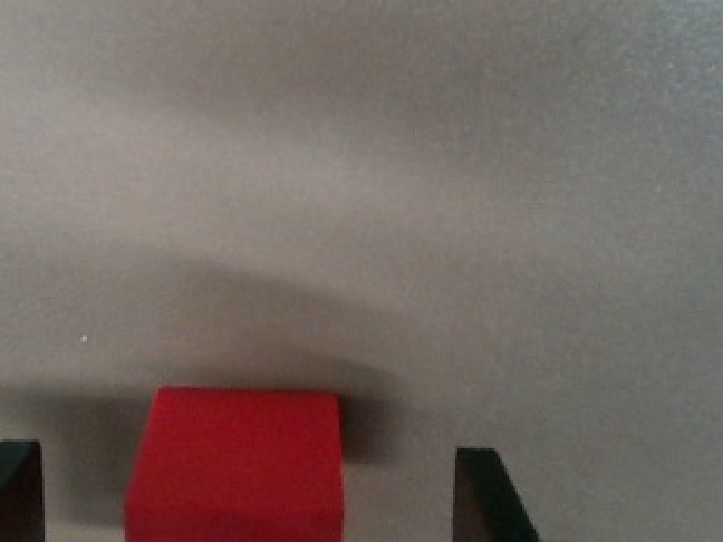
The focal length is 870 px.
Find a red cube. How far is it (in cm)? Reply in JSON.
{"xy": [239, 536], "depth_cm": 13.1}
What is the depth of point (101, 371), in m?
0.161
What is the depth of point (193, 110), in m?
0.146
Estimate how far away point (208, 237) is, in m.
0.153
